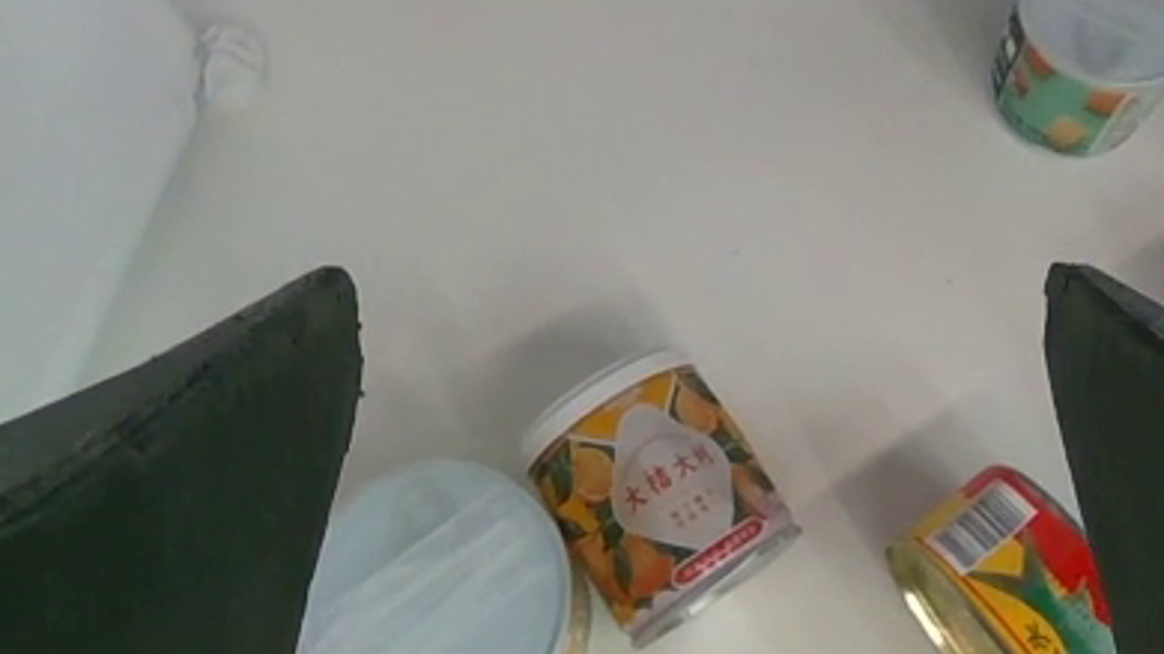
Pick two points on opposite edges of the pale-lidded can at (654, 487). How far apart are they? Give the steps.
Physical span ≈ 7.4 cm
Opposite edges: (589, 384), (722, 593)
Span in the image = √((722 - 589)² + (593 - 384)²) = 248 px
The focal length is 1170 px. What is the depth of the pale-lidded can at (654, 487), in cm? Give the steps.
Depth = focal length × physical span / span in the image = 1170 × 7.4 / 248 = 34.9 cm
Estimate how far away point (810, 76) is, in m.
0.491
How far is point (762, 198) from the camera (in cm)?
46.6
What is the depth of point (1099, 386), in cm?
12.9
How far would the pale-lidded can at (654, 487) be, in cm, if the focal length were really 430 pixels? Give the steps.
Depth = focal length × physical span / span in the image = 430 × 7.4 / 248 = 12.8 cm
